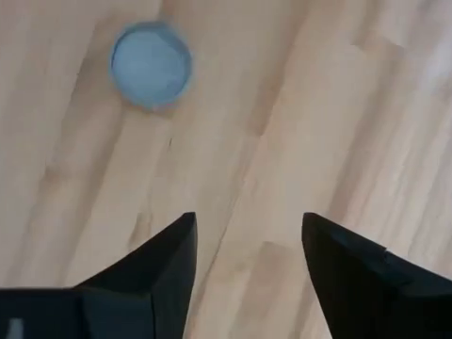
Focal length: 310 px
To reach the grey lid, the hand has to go left.
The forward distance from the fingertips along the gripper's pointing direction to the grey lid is 207 mm.
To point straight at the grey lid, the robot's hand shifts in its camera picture up.
